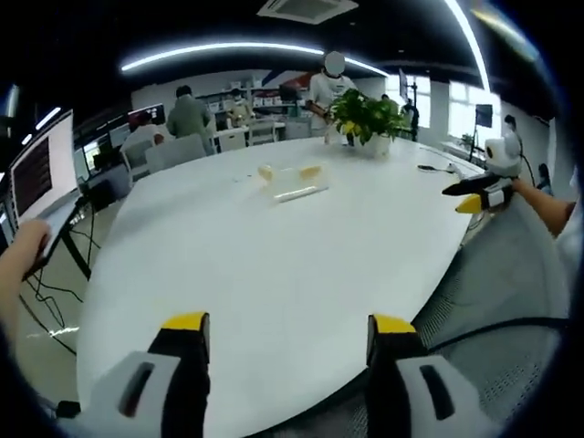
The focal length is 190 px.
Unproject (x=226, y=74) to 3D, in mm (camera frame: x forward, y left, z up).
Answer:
(4212, 1853, 4536)

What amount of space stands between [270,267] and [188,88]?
2.709 m

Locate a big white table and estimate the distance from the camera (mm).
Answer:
(274,265), 283 mm

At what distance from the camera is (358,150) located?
2.840 feet

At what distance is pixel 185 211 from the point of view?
0.450m

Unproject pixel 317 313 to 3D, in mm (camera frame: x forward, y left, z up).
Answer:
(210, -33, -103)

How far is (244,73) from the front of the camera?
175.35 inches

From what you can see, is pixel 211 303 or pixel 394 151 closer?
pixel 211 303

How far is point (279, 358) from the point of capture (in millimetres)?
165

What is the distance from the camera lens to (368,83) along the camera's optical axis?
4835 mm

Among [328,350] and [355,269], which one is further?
[355,269]

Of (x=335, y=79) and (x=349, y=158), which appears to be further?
(x=335, y=79)

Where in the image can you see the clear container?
(290, 181)

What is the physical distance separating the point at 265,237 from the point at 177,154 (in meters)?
1.261

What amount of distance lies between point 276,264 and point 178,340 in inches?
8.70

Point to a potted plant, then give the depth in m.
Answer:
(367, 123), 0.699 m

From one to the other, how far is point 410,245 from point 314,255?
0.587 ft

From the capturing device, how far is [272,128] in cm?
300.9

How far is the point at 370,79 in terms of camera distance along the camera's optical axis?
184.27 inches

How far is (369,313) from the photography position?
7.94 inches
